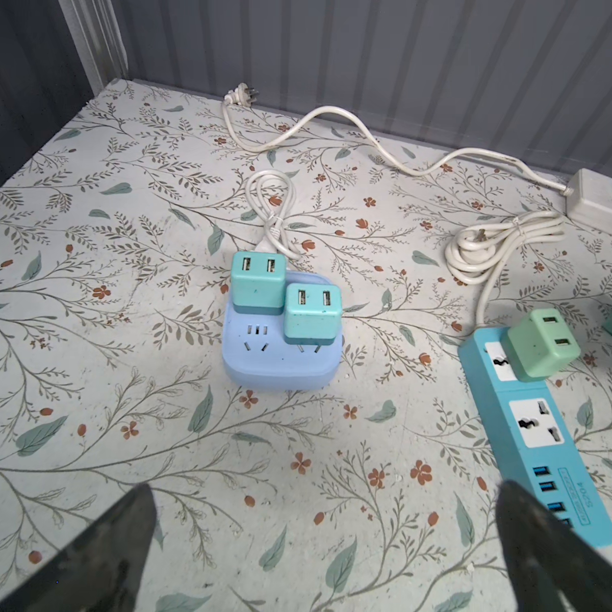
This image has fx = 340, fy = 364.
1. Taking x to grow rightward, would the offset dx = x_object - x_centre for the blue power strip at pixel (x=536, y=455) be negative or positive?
positive
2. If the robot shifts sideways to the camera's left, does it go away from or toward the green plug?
away from
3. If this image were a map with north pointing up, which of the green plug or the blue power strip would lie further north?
the green plug
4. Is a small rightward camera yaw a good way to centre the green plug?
yes
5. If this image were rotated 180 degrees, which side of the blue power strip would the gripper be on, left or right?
right
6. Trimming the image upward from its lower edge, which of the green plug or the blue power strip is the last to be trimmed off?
the green plug
